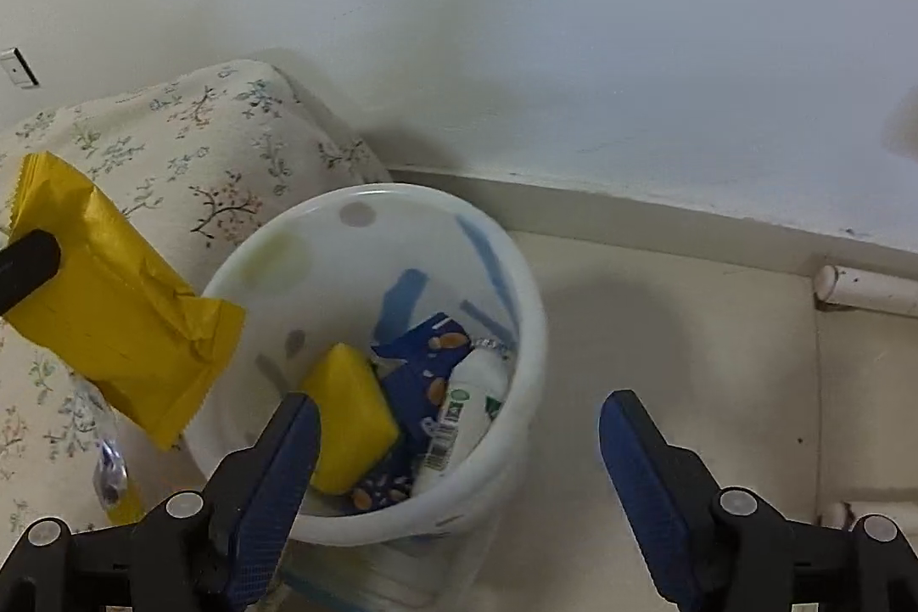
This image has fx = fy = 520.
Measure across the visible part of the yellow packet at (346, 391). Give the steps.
Physical span ≈ 8.5 cm
Edge pixels: (340, 342), (358, 482)
Span in pixels = √((358 − 340)² + (482 − 342)²) = 141 px
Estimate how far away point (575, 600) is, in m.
0.396
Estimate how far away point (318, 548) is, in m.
0.344
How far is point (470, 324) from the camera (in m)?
0.354
